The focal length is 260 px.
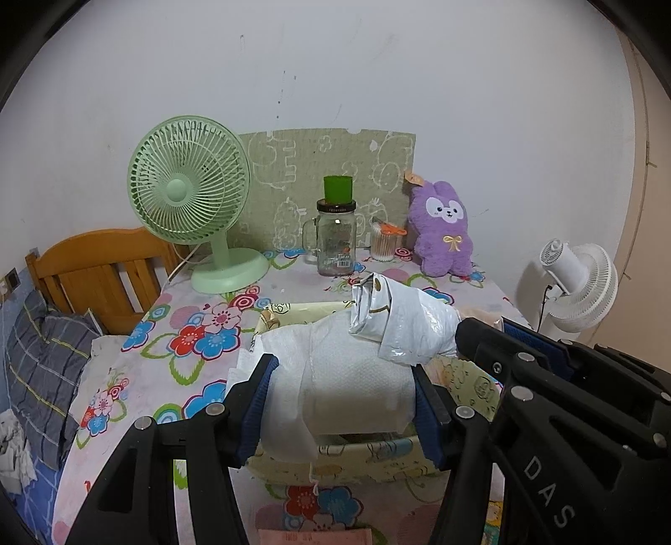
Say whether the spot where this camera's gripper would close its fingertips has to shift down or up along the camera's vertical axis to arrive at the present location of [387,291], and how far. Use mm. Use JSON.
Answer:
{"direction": "up", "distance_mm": 35}

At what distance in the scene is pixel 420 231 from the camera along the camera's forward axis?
51.2cm

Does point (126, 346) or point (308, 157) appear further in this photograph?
point (308, 157)

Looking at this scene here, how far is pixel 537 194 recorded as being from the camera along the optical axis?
1.822 feet

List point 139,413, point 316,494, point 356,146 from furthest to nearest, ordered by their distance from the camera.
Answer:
point 356,146
point 139,413
point 316,494

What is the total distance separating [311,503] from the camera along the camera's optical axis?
17.2 centimetres

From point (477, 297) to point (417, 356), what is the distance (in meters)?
0.413

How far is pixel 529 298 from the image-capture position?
0.760 m

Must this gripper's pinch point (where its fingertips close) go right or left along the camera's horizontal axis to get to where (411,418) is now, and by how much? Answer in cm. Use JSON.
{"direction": "right", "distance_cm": 2.9}

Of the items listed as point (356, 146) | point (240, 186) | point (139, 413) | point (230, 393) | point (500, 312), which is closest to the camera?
point (230, 393)

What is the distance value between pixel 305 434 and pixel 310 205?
0.547m

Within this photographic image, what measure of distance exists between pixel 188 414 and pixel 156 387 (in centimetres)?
7.3

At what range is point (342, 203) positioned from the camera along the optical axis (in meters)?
0.438

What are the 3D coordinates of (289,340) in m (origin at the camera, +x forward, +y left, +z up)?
(0.111, 0.021, -0.021)

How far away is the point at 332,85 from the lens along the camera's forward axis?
0.416m

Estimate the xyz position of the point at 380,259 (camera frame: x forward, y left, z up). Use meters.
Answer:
(0.563, -0.094, 0.075)

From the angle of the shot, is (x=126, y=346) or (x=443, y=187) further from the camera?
(x=443, y=187)

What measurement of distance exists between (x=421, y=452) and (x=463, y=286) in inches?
16.00

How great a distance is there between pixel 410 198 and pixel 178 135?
0.501m

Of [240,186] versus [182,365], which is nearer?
[182,365]

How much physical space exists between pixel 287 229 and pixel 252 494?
539 millimetres

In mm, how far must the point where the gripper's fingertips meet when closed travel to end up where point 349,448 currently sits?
58

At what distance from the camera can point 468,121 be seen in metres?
0.459

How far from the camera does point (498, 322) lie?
4.49 inches

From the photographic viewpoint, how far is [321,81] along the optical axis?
0.408 metres

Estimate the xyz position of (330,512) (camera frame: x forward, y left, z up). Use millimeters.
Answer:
(165, 7, -192)

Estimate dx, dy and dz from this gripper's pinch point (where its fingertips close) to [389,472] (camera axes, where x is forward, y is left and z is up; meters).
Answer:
(0.033, -0.040, -0.105)
